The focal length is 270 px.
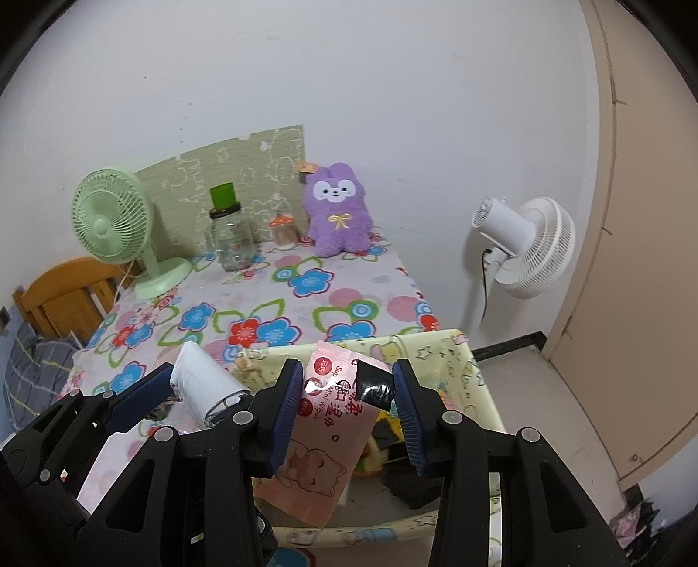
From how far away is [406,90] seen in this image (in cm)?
49.0

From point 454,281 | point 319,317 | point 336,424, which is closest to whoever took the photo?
point 336,424

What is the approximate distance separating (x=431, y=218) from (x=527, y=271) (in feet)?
0.99

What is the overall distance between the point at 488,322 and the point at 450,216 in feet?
1.72

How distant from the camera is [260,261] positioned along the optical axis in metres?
0.57

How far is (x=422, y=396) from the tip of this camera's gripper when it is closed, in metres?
0.05

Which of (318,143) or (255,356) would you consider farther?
(318,143)

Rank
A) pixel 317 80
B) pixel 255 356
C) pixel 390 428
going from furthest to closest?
pixel 317 80 → pixel 255 356 → pixel 390 428

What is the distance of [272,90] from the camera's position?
45.8 centimetres

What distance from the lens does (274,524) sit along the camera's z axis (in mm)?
165

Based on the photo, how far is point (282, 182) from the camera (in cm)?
59.4

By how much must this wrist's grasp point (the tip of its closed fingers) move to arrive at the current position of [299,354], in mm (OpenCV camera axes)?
(-40, 9, 87)

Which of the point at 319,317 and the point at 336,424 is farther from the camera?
the point at 319,317

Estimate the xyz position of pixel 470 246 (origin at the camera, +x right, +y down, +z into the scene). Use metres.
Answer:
(0.386, -0.164, 0.766)

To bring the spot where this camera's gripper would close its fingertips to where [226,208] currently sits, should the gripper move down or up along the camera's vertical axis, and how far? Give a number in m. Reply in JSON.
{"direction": "up", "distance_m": 0.220}

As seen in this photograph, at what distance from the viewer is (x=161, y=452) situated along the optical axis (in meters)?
0.05

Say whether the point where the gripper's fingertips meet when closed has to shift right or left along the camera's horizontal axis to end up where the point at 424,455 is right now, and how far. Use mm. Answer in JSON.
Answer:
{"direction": "right", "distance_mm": 21}

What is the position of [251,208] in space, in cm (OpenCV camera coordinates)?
(-23.9, -22.8, 61.7)

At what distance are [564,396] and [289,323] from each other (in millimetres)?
1284

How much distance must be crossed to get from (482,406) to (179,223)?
0.75 m

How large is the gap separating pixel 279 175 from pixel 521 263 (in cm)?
62.8

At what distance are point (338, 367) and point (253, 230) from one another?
61.8 centimetres

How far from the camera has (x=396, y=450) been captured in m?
0.18

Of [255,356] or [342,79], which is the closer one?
[255,356]

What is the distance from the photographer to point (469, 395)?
0.593 feet

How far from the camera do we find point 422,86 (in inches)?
19.05

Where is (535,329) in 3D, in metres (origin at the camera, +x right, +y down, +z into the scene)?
(0.928, 0.146, 1.083)
